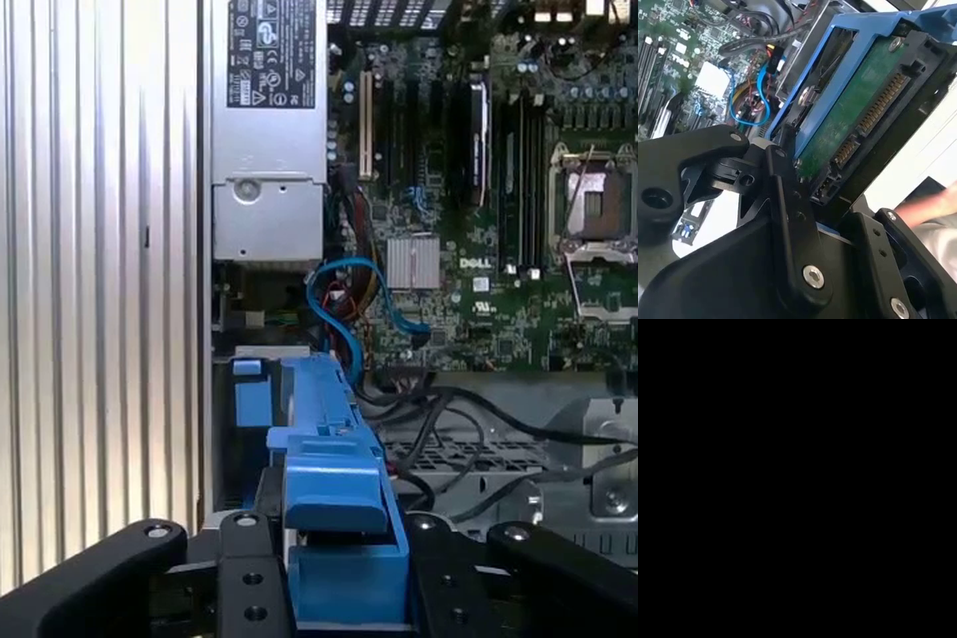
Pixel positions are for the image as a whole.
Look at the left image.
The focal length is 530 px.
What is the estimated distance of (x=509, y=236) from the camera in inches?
17.55

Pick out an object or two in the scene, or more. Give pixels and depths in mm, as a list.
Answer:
- grey labelled power-supply box (268, 133): 299 mm
- green motherboard (516, 281): 458 mm

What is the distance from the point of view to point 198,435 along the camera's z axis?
298 mm

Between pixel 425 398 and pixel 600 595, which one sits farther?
pixel 425 398

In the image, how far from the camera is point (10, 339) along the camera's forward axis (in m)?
0.449

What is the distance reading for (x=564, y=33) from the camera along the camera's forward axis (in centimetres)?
45.2

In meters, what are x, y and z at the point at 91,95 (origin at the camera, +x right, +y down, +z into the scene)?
(-0.201, -0.198, 0.450)

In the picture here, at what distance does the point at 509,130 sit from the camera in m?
0.445

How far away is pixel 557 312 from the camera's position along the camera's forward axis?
46.8 cm

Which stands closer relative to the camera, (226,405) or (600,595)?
(600,595)

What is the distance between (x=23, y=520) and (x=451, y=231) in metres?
0.457

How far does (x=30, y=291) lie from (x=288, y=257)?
28.1 centimetres

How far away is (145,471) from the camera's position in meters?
0.461

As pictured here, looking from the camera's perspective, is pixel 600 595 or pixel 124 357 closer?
pixel 600 595

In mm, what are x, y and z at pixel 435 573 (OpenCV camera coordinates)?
(21, 47, 98)

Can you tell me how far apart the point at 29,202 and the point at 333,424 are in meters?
0.409

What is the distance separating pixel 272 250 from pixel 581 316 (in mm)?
303

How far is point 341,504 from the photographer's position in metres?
0.106
